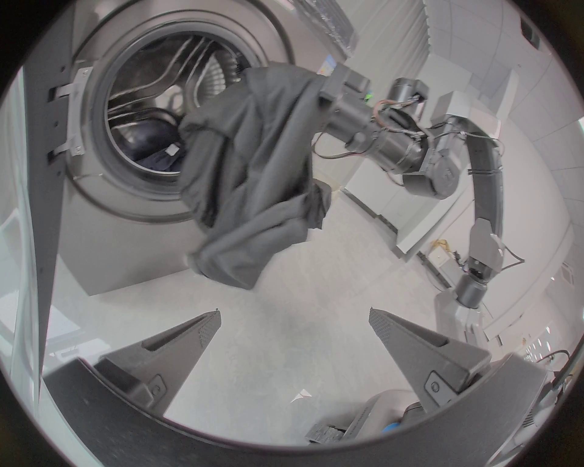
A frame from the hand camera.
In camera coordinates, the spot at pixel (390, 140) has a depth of 135 mm.
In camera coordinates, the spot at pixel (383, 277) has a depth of 1067 mm.
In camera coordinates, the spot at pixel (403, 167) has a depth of 153 mm.
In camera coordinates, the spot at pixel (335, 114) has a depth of 130 mm.
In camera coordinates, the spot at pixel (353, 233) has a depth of 1418 mm.
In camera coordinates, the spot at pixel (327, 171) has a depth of 1673 mm.
